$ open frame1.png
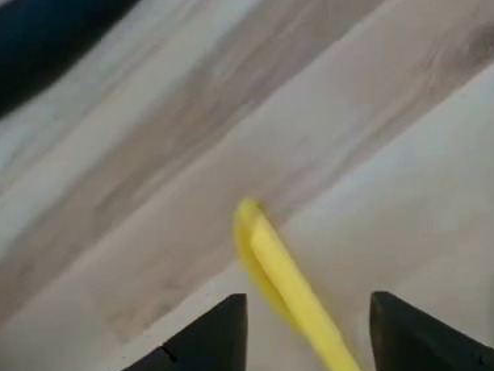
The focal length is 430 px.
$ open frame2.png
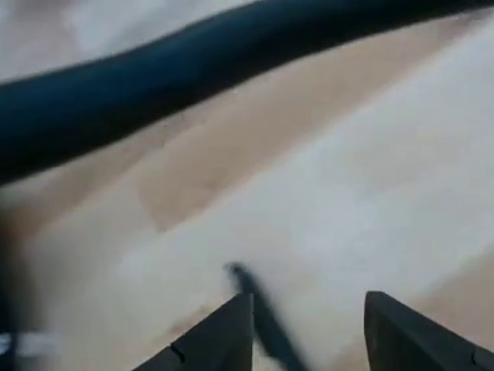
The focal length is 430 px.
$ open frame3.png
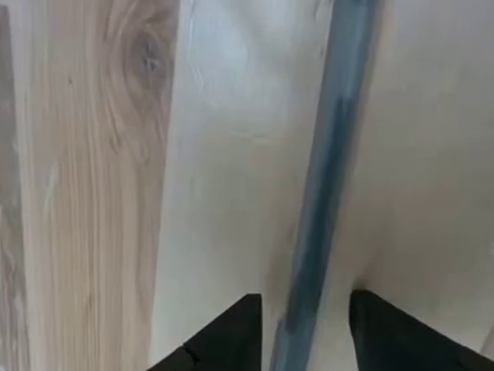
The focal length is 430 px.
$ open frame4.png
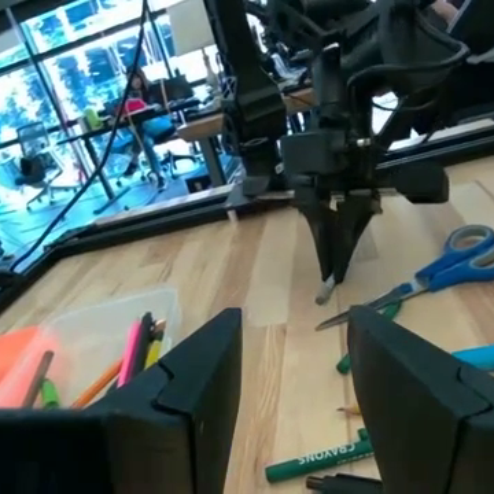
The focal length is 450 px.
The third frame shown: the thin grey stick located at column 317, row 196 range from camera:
8.7 centimetres.
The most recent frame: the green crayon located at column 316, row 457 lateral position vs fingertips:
Right by 2.2 centimetres.
